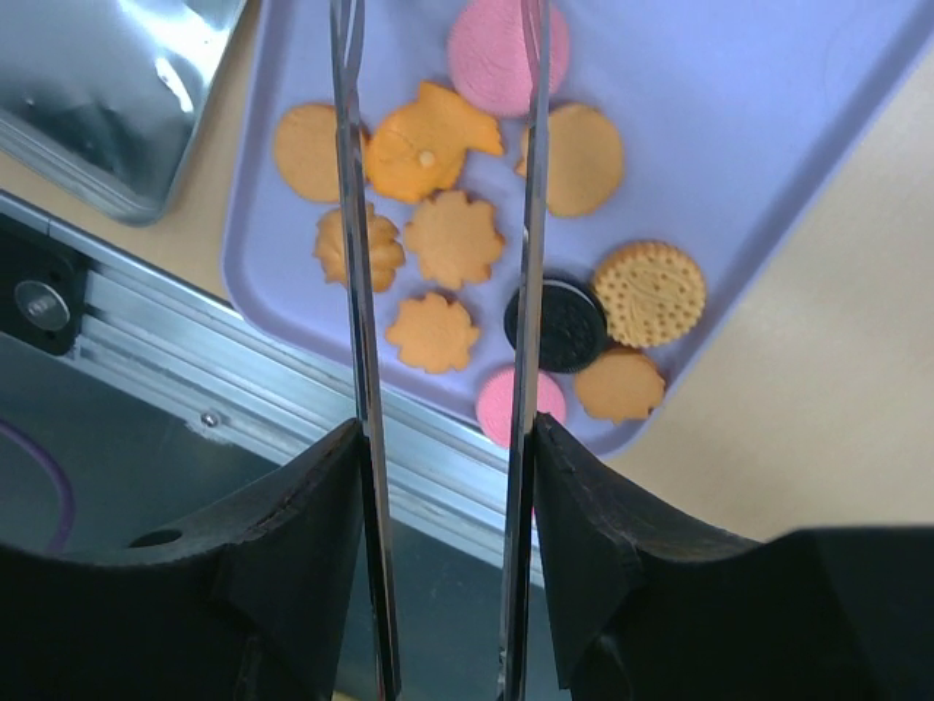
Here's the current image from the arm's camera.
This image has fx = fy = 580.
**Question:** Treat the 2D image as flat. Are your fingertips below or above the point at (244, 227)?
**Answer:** Below

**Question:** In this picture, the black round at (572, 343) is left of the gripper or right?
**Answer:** right

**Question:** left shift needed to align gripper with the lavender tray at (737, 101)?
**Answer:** No

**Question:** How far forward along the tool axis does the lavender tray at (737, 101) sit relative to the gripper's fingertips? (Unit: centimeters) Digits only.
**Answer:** 13.0

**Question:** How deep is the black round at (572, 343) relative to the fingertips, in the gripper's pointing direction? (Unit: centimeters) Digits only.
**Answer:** 8.6

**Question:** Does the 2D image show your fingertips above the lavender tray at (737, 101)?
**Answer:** No

